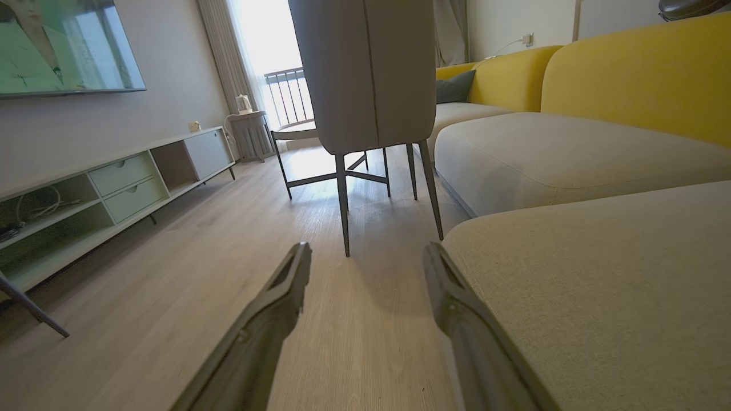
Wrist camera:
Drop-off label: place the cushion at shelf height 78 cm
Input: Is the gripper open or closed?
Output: The gripper is open, with a gap between its two fingers.
Input: In three-dimensional space, how far apart are the point at 535,254 and the point at 53,257?
Output: It comes to 191.9 cm.
Input: Say the depth of the television at 63,45.
Output: It's roughly 162.7 cm from the lens.
Input: What's the distance from my viewpoint to the point at 53,257?
Output: Depth: 126.1 cm.
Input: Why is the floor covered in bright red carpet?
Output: The floor isn't covered in red carpet; it is a light wood-look floor.
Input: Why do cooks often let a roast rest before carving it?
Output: Resting helps the meat hold on to its juices when it is cut.
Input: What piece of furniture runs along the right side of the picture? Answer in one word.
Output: Sofa
Input: Please give distance of the television at 63,45 from the point at 647,221.
Output: Straight line: 275.7 cm.
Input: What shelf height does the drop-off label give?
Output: The label gives a shelf height of 78 cm.
